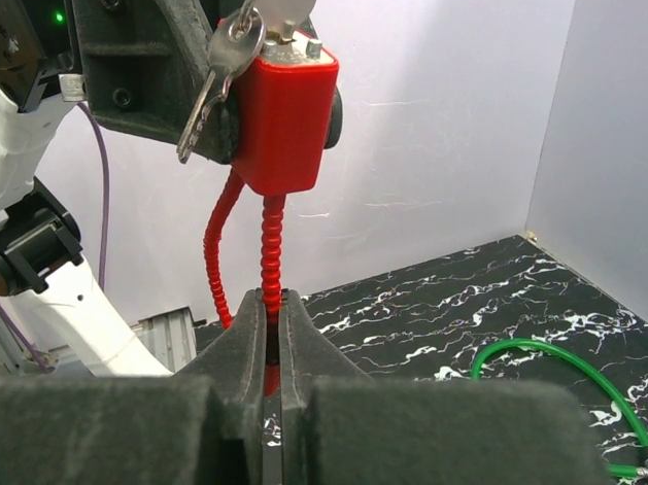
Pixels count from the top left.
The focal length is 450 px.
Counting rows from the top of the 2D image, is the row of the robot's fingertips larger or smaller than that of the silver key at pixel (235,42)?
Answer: larger
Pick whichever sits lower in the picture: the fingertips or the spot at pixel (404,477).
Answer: the spot at pixel (404,477)
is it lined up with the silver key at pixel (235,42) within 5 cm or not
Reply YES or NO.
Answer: NO
